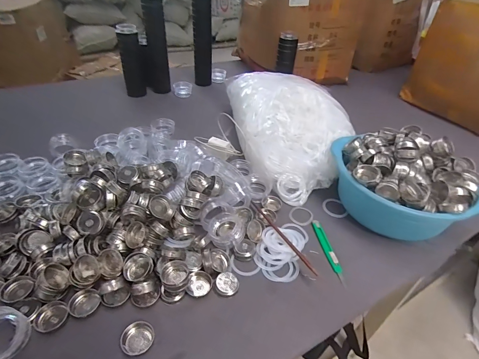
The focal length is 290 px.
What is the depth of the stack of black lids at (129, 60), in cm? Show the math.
Edges: (124, 22), (138, 97)
Real size across the view: about 26.5 cm
Size in the image = sqrt((138 - 124)^2 + (97 - 22)^2) = 76 px
Depth = focal length * real size / size in the image = 290 * 26.5 / 76 = 101.1 cm
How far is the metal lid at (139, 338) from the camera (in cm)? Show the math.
Edges: (137, 320), (137, 355)
Real size across the view: about 5.1 cm
Size in the image = 355 - 320 = 35 px
Depth = focal length * real size / size in the image = 290 * 5.1 / 35 = 42.3 cm
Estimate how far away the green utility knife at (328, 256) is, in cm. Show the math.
Edges: (313, 220), (345, 285)
Real size across the view: about 14.2 cm
Size in the image = sqrt((345 - 313)^2 + (285 - 220)^2) = 72 px
Depth = focal length * real size / size in the image = 290 * 14.2 / 72 = 57.2 cm
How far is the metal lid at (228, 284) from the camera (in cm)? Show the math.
Edges: (227, 271), (227, 296)
Real size across the view: about 4.3 cm
Size in the image = 296 - 271 = 25 px
Depth = focal length * real size / size in the image = 290 * 4.3 / 25 = 49.9 cm
